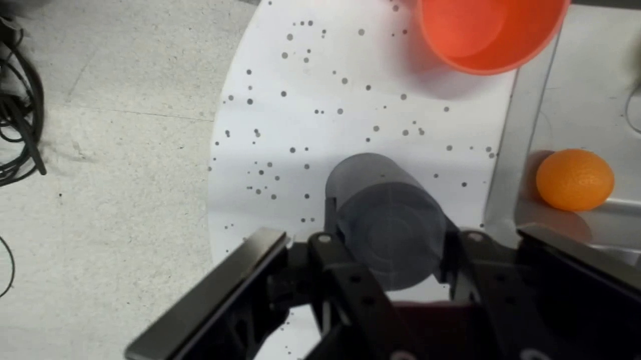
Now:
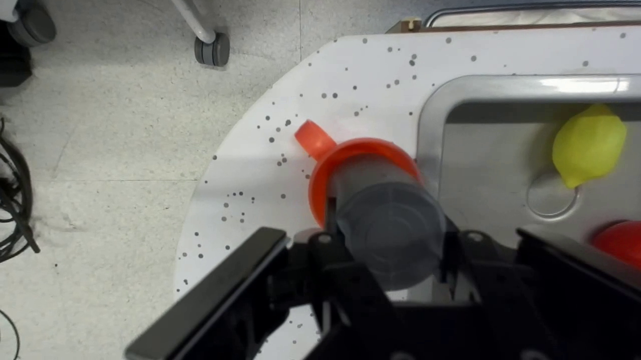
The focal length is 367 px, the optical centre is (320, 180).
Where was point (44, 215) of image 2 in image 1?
[53, 140]
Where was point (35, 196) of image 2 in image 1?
[47, 120]
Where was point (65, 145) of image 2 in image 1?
[84, 68]
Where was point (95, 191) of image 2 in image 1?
[109, 121]
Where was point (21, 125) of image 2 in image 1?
[40, 42]
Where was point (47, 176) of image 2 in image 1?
[61, 99]
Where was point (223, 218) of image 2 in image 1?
[281, 57]
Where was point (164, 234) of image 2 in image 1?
[175, 175]
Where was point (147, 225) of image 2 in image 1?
[159, 163]
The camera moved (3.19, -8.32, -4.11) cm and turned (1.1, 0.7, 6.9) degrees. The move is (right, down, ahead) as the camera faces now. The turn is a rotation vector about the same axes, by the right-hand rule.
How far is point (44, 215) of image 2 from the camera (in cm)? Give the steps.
Match in image 1: (53, 140)
Lens distortion: small
Corrected for the turn = (53, 140) rotated by (-1.1, -0.7, -6.9) degrees = (44, 180)
Shift in y = 180 − 215 = -35 px
Pixels from centre = 180 − 180 = 0 px
Depth = (focal length × move down − pixels from centre × move ahead) ÷ shift = (367 × (-8.32) − 0 × (-4.11)) ÷ (-35) = (-3053.44 − 0) ÷ (-35) = -3053.44 ÷ (-35) = 87.2 cm
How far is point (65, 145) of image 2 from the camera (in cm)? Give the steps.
Match in image 1: (84, 68)
Lens distortion: small
Corrected for the turn = (84, 68) rotated by (-1.1, -0.7, -6.9) degrees = (67, 104)
Shift in y = 104 − 145 = -41 px
Pixels from centre = 104 − 180 = -76 px
Depth = (focal length × move down − pixels from centre × move ahead) ÷ shift = (367 × (-8.32) − (-76) × (-4.11)) ÷ (-41) = (-3053.44 − 312.36) ÷ (-41) = -3365.8 ÷ (-41) = 82.1 cm
